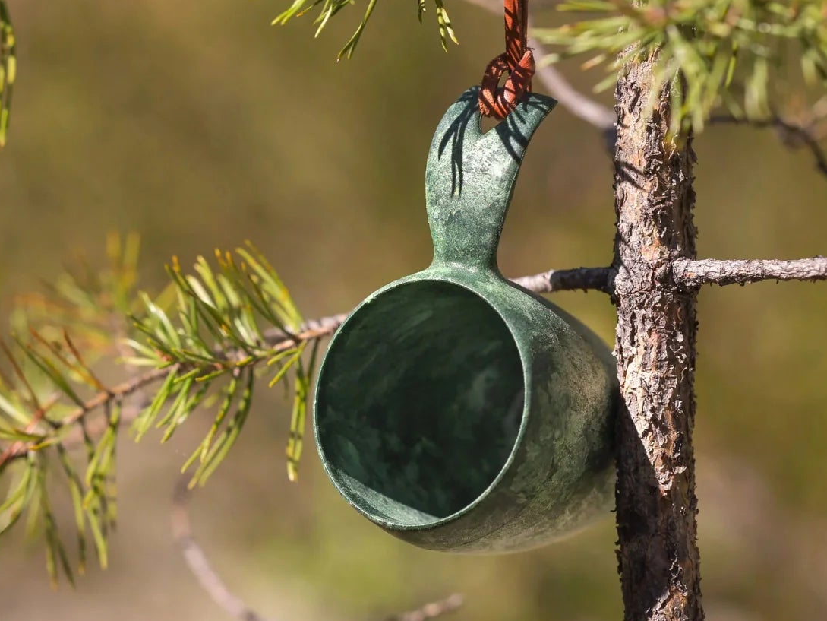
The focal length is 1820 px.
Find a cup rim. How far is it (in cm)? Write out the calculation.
Position in the image: (480, 291)
Endpoints: (386, 530), (471, 267)
Span in the image = √((471 - 386)² + (530 - 267)²) = 276 px
Physical span ≈ 8.4 cm
Depth = focal length · physical span / span in the image = 1820 · 8.4 / 276 = 55.4 cm
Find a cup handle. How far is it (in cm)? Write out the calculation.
Position in the image: (475, 177)
Endpoints: (446, 264), (528, 95)
Span in the image = √((528 - 446)² + (264 - 95)²) = 188 px
Physical span ≈ 5.8 cm
Depth = focal length · physical span / span in the image = 1820 · 5.8 / 188 = 56.1 cm
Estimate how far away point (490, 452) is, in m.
0.668
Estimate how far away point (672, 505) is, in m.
0.557
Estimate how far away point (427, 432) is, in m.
0.652
